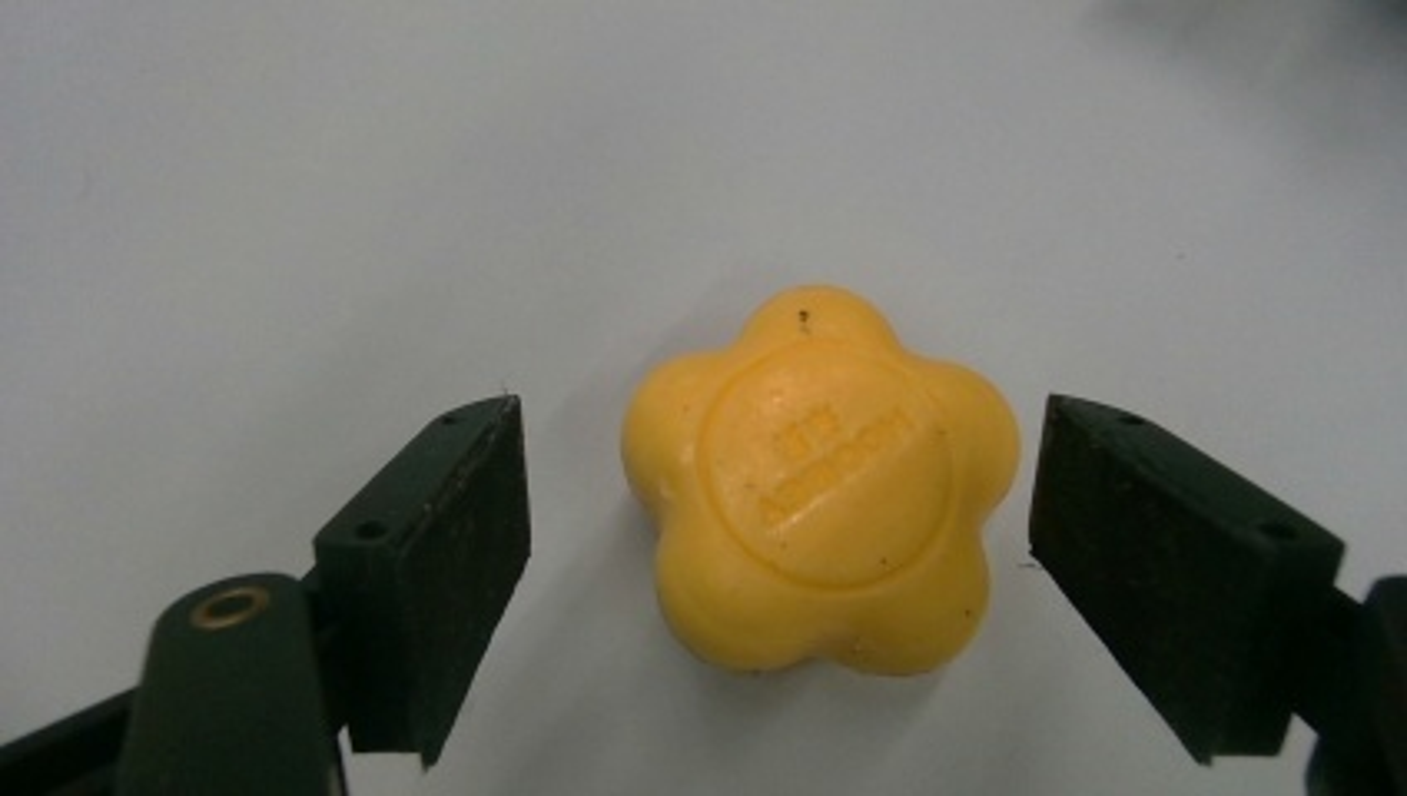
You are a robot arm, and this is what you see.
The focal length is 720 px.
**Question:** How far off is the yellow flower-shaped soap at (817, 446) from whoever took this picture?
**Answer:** approx. 10.9 centimeters

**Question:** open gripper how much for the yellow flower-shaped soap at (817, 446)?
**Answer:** approx. 5.8 centimeters

